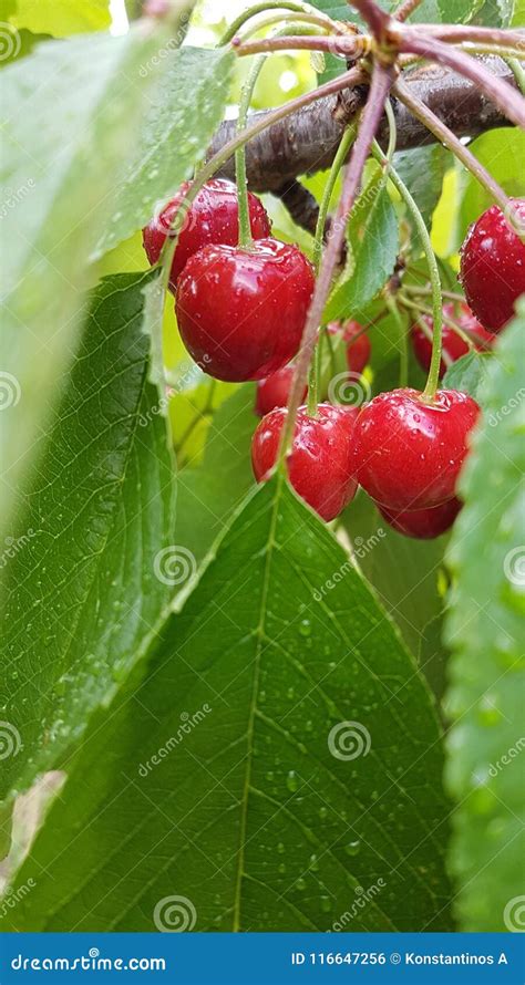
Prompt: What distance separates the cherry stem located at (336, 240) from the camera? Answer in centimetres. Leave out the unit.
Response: 19.3

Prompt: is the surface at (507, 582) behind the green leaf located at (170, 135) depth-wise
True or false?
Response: False

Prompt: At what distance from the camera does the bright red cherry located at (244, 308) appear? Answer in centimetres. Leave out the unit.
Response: 22.2

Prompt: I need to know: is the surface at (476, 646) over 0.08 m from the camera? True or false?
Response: True

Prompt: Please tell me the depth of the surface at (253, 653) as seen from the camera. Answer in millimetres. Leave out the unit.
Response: 192

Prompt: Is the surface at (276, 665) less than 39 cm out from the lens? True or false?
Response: True

